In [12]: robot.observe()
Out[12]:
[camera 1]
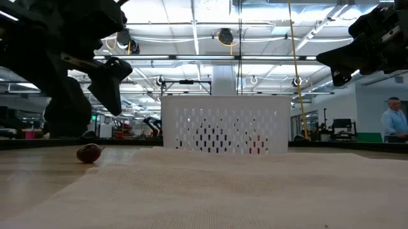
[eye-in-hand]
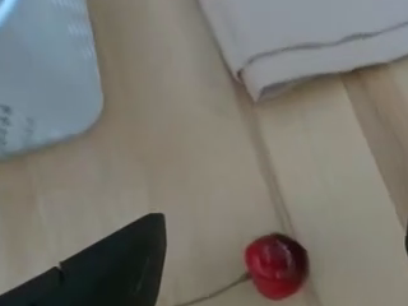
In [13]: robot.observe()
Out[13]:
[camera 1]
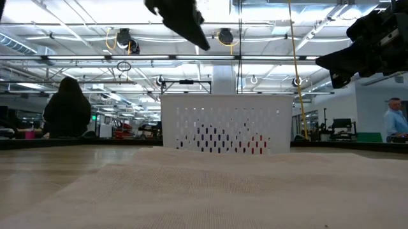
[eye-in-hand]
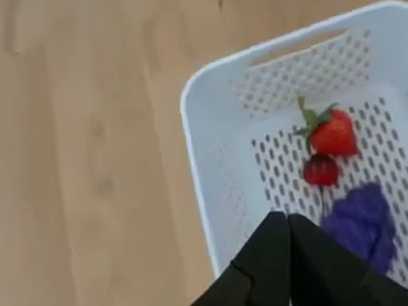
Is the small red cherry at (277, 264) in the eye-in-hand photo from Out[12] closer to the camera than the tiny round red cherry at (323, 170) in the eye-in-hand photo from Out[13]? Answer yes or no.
Yes.
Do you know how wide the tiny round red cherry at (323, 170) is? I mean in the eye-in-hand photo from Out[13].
0.9 in.
